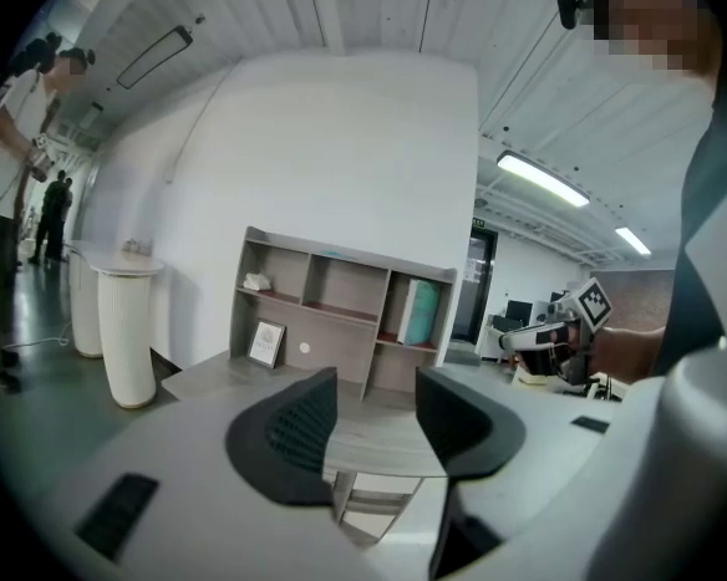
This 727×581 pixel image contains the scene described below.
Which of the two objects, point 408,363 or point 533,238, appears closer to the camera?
point 408,363

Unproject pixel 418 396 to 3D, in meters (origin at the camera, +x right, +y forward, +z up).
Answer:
(0.030, 0.093, -0.059)

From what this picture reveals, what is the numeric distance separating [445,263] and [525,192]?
2578 millimetres

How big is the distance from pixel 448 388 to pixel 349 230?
0.804m

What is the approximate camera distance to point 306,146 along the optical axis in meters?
0.797

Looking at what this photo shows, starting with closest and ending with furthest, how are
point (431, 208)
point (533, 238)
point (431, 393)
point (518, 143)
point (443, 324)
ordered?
point (431, 393), point (443, 324), point (431, 208), point (518, 143), point (533, 238)

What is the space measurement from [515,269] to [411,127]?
3.908 meters

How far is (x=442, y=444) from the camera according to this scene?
68 millimetres

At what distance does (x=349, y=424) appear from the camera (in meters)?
0.568

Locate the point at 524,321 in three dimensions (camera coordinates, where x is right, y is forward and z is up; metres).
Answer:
(2.582, 2.415, -0.542)

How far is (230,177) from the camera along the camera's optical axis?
0.832 m

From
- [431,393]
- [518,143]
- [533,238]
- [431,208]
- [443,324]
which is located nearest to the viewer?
[431,393]

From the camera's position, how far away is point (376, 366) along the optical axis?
83.0cm

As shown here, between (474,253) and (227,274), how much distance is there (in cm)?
395.8

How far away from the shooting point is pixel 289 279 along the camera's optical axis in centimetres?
83.5

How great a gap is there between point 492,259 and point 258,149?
13.304 ft

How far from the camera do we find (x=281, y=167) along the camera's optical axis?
81.1 cm

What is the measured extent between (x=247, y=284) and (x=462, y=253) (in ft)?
3.175

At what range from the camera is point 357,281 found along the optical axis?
82.0 centimetres

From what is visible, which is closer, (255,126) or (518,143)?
(255,126)

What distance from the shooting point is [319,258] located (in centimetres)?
78.7

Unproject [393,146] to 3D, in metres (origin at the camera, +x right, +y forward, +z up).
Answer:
(0.143, 0.769, 0.714)
